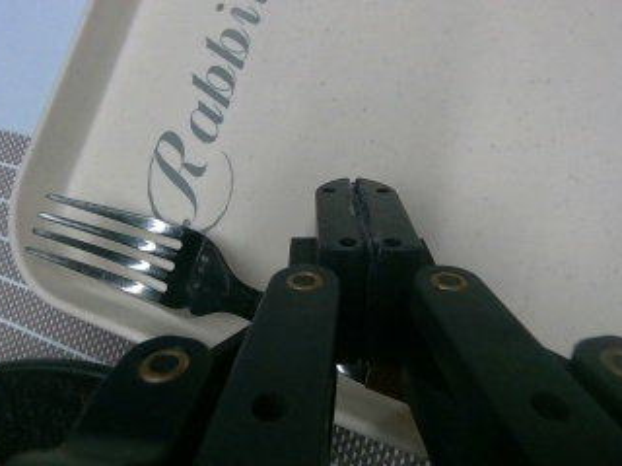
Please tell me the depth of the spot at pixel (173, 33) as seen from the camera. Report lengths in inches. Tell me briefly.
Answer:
Maybe 5.7 inches.
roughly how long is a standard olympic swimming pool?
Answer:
an olympic swimming pool is 50 metres long.
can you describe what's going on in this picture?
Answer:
a black robot gripper with its jaws closed is reaching over a pale tray with grey cursive lettering on it. a metal fork lies near the tray's edge, and there's a woven grey surface with light stripes underneath. part of something dark and rounded shows in the bottom left corner.
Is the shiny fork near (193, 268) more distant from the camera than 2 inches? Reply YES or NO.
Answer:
YES
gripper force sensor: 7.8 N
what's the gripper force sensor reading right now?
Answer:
the gripper force sensor reads 7.8 N.
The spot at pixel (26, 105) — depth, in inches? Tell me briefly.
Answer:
Close to 6.4 inches.
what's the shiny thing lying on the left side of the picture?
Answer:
it's a metal fork.
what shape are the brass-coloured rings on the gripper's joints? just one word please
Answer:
round
